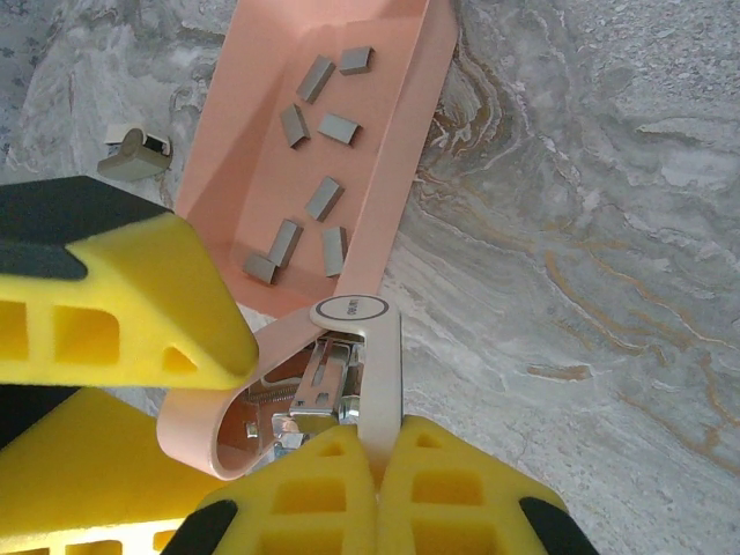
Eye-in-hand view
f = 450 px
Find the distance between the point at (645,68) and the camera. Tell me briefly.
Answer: Depth: 181 millimeters.
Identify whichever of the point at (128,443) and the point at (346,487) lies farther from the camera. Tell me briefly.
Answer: The more distant is the point at (128,443).
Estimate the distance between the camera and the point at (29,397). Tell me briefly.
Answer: It's 120 millimeters away.
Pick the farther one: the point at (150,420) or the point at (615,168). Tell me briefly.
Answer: The point at (615,168).
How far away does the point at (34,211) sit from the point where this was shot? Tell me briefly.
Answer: Somewhere near 81 millimeters.
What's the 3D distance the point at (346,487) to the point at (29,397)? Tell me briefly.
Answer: ~103 millimeters
